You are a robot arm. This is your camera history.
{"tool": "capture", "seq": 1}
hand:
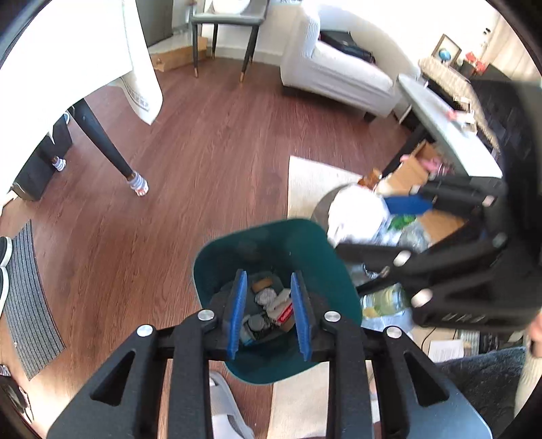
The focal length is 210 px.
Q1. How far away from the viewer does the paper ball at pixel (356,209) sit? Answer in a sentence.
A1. The camera is 12.9 cm from the paper ball at pixel (356,209).

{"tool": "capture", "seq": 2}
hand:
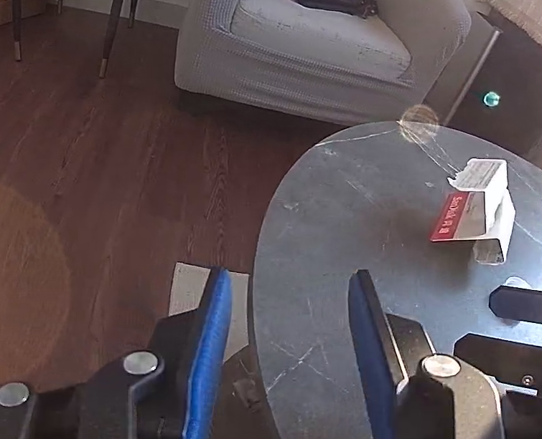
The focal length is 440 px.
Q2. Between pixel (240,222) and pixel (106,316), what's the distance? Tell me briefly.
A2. 37.6 cm or so.

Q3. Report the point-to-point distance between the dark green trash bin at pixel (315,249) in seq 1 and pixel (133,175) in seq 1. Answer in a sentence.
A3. My estimate is 54.8 cm.

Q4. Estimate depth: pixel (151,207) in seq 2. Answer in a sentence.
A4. The camera is 93.6 cm from pixel (151,207) in seq 2.

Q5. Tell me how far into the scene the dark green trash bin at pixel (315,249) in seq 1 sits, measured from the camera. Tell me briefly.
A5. Roughly 37.1 cm from the viewpoint.

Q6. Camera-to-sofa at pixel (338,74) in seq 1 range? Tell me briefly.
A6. Roughly 80.1 cm from the viewpoint.

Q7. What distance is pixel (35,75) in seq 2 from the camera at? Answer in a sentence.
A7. Pixel (35,75) in seq 2 sits about 111.5 cm away.

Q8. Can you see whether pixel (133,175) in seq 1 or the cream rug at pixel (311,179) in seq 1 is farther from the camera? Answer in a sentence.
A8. My answer is the cream rug at pixel (311,179) in seq 1.

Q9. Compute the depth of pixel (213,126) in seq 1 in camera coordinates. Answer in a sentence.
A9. That's 80.6 cm.

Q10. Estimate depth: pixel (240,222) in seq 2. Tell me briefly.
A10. Looks like 98.4 cm.

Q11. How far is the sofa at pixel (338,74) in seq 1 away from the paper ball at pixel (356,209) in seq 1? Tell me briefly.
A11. About 104.3 cm, straight-line.

